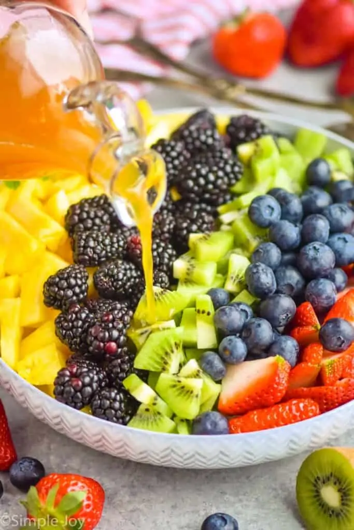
In the actual world, the blackberry at (209, 177) is how far from the kiwi chunk at (161, 306) (centimetres)? Roughly is fine.

Around 8 centimetres.

What is the depth value of the pineapple chunk at (36, 290) (centimetres)? Roughly is fine.

Somewhere near 52 centimetres.

Tell me if the blackberry at (209, 177) is farther away than the sliced strawberry half at (253, 385). Write 1 for yes and 0 for no.

1

Camera distance of the kiwi chunk at (161, 306) (centimetres)? Roughly is fine.

Close to 52 centimetres.

